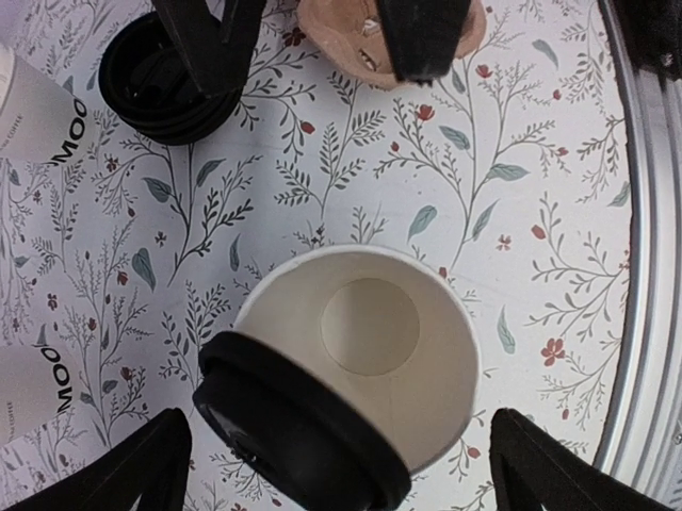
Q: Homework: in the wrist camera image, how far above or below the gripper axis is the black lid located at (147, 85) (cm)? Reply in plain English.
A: Target offset 9.9 cm up.
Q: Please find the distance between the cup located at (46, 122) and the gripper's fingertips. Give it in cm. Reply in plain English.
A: Looks like 29.3 cm.
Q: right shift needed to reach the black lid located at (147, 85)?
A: no
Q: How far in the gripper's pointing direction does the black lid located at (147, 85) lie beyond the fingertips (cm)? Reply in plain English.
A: Around 15.9 cm to go.
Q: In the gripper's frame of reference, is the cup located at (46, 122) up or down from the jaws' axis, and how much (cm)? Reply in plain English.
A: Move the gripper 8.8 cm up.
